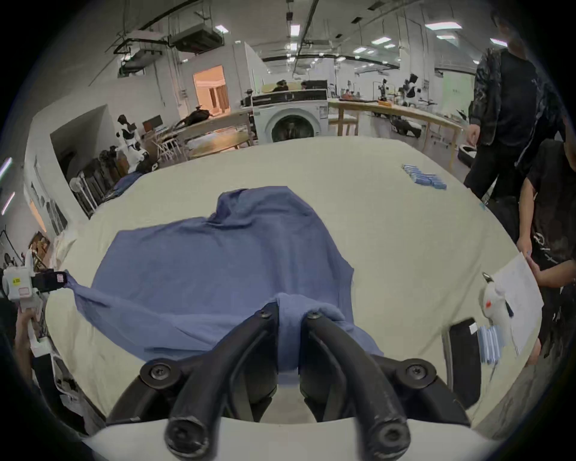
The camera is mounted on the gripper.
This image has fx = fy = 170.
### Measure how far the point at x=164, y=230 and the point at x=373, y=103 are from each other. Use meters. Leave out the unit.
1.714

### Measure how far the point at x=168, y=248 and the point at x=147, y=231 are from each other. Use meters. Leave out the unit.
0.146

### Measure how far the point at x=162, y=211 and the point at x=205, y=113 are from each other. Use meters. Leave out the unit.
1.323

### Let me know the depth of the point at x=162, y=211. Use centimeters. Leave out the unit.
46.1

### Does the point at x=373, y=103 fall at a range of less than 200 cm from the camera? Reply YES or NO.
YES

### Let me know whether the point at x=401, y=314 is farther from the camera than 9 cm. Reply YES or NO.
YES

